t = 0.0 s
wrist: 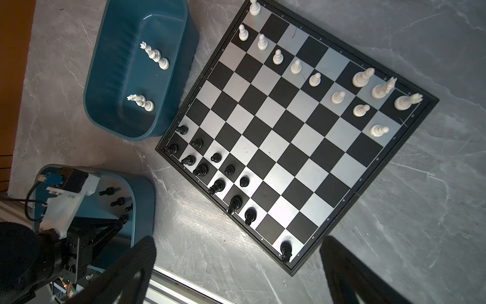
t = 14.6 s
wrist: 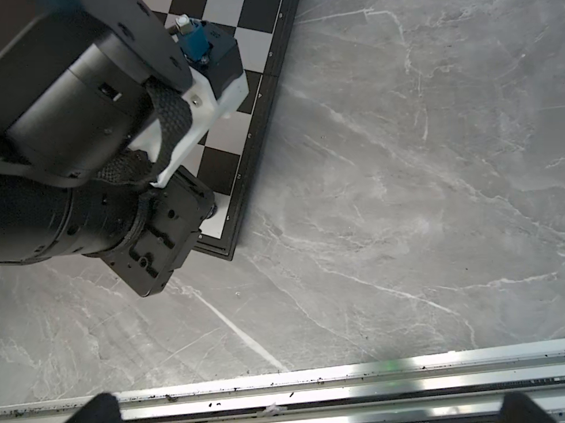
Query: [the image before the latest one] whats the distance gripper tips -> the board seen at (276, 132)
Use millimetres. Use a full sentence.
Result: The board seen at (276, 132) sits 207 mm from the gripper's fingertips.
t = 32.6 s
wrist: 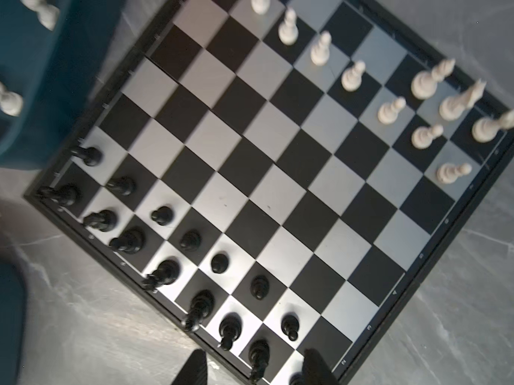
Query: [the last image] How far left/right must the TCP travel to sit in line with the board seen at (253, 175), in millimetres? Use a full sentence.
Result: Seen from the wrist camera, the board seen at (253, 175) is offset from the fingertips by 2 mm right.
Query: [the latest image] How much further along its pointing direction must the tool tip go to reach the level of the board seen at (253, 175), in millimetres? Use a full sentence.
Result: Counting only the direction the gripper points, the board seen at (253, 175) is ahead of the jaw tips by 150 mm.
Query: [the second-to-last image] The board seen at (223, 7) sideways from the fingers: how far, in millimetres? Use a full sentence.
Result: To be in line with the board seen at (223, 7), the fingertips should slide 74 mm left.
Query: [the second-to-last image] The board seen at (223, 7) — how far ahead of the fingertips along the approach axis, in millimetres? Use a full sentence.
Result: Looking down the gripper's axis, the fingertips are behind the board seen at (223, 7) by 337 mm.
